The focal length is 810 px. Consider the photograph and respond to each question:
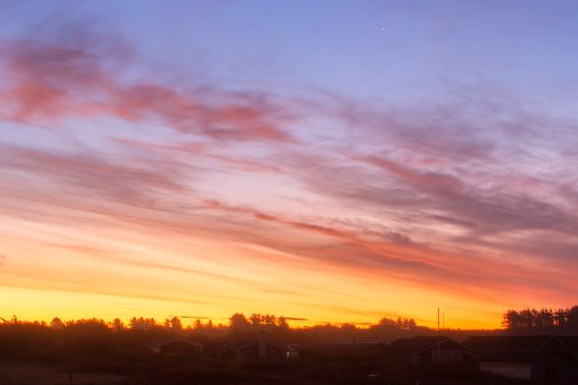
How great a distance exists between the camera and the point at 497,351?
7556cm

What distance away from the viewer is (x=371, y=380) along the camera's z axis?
53.9 metres

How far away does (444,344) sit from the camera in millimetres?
79708

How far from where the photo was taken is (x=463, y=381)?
5731 centimetres

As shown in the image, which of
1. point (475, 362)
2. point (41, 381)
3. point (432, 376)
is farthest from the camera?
point (475, 362)

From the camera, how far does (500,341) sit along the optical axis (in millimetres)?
80236

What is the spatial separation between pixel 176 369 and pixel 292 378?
1193 cm

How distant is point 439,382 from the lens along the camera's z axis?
5408 centimetres

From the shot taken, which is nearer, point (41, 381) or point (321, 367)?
point (41, 381)

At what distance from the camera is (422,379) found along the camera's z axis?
58.6m

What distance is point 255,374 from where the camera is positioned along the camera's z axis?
55.7m

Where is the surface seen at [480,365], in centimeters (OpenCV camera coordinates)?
(1774, 1596, 7542)

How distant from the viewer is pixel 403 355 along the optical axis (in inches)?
3140

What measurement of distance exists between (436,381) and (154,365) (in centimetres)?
2981

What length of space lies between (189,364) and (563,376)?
33.0 m

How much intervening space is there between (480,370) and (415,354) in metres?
7.74

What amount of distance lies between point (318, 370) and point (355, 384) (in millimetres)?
14219

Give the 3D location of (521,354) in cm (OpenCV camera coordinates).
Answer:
(2048, 1428, 7172)

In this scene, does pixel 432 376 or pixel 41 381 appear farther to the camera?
pixel 432 376

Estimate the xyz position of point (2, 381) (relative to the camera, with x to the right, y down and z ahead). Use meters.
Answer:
(-17.55, 11.56, 50.09)

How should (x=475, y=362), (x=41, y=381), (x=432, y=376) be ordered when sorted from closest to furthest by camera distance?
(x=41, y=381) < (x=432, y=376) < (x=475, y=362)

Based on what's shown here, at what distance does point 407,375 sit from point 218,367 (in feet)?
53.2
